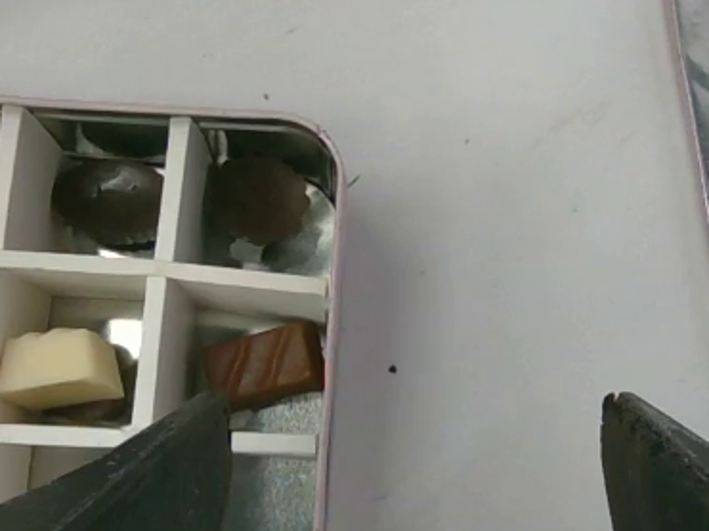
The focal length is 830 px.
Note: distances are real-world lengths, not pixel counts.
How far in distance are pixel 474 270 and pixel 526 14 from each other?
99 millimetres

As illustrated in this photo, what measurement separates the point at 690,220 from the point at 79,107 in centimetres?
20.3

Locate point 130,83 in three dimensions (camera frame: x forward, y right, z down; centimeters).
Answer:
(29.3, -7.5, -6.2)

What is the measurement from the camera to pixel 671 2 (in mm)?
303

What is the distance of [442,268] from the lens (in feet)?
0.921

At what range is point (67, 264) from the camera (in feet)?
0.737

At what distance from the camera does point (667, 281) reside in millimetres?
282

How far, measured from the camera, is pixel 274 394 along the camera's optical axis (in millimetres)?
245

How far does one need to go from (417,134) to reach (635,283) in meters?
0.092

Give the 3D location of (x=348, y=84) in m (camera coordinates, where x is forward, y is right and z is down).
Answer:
(0.295, -0.001, -0.063)

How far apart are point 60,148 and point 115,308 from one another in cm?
5.1

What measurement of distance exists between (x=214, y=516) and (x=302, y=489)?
125 mm

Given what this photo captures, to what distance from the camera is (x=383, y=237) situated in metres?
0.283

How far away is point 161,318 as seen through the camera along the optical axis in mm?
223

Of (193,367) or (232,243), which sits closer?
(193,367)

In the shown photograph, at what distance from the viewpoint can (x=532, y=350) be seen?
10.83 inches

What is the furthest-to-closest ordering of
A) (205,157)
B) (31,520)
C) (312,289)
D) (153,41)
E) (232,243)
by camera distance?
(153,41), (232,243), (205,157), (312,289), (31,520)

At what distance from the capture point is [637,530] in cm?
11.9

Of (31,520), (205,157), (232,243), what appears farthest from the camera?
(232,243)

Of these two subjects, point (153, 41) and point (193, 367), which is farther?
point (153, 41)

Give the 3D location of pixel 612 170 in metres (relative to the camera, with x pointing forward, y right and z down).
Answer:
(0.291, 0.093, -0.034)

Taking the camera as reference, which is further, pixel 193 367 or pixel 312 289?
pixel 193 367
